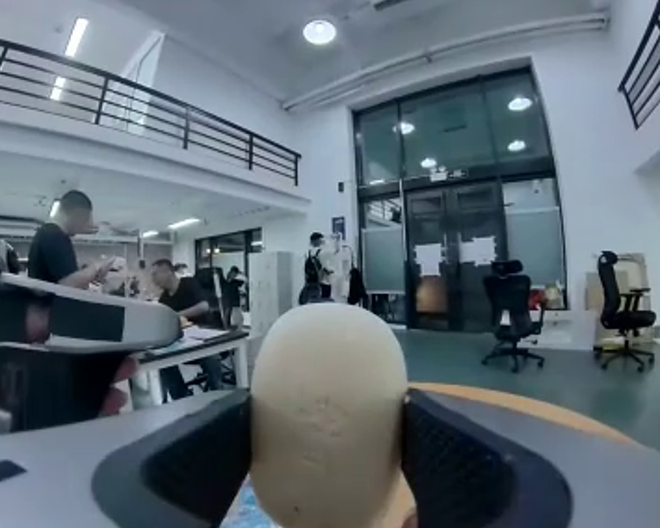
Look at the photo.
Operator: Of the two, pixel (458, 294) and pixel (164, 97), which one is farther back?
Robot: Pixel (458, 294)
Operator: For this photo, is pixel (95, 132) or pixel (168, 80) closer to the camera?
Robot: Pixel (95, 132)
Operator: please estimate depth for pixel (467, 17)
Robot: ~3.33 meters
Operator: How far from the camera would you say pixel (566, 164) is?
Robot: ~3.18 meters
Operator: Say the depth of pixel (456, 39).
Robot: ~3.53 meters
